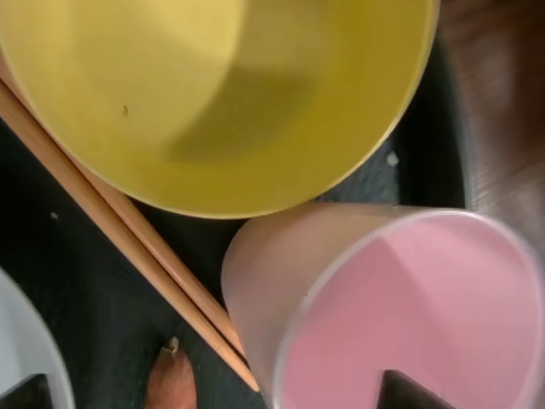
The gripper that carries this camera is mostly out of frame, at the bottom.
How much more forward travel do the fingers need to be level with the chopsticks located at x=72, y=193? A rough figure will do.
0.08 metres in the pointing direction.

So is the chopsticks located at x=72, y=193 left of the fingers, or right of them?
Left, I think.

